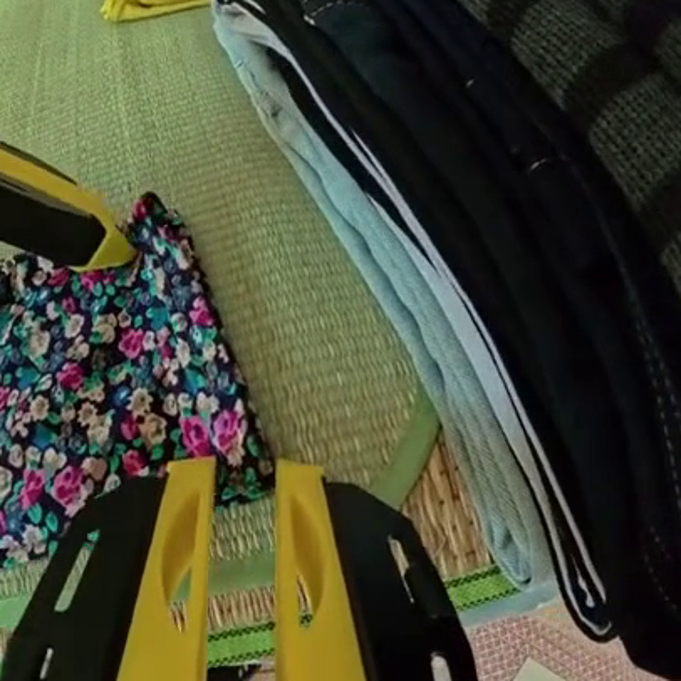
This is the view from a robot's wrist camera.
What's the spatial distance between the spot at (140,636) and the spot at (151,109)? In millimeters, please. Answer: 360 mm
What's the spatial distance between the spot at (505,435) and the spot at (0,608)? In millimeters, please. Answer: 248 mm
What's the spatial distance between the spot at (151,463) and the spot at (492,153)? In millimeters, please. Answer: 178 mm
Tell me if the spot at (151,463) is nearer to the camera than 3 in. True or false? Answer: False
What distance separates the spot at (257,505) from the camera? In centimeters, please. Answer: 19.9 cm
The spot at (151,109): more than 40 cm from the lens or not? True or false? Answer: False
